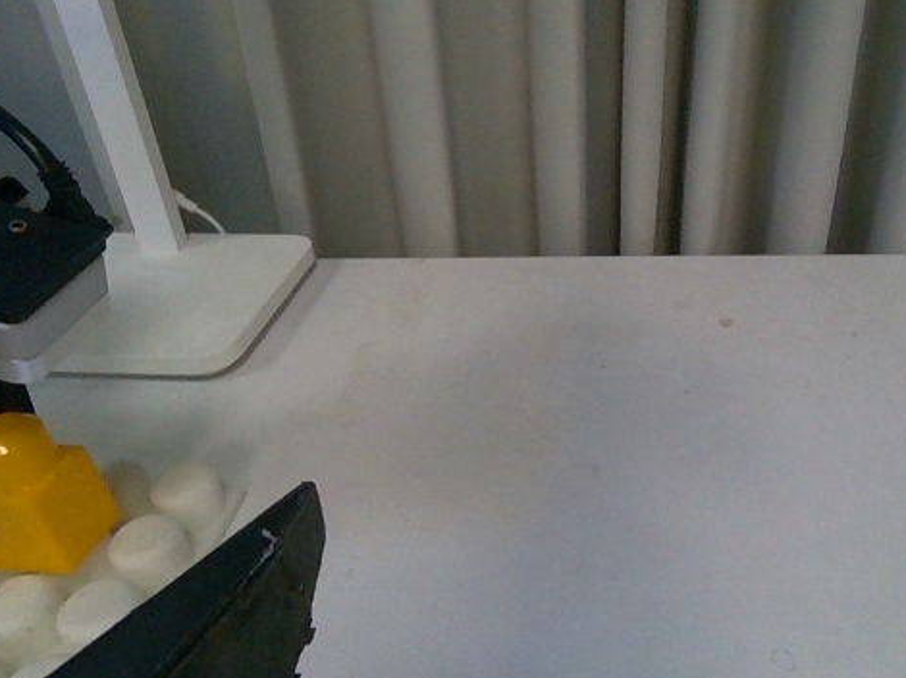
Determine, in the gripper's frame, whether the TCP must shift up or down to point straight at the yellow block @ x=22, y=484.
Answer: down
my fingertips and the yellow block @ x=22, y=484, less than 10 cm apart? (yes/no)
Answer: no
